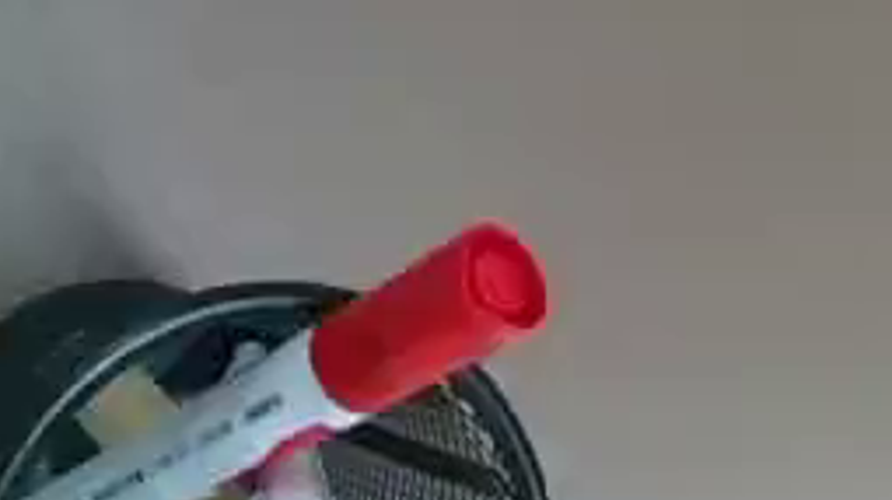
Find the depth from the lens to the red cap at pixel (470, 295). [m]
about 0.162m
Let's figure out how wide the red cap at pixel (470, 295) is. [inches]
about 0.5in
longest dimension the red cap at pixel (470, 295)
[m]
about 0.033m
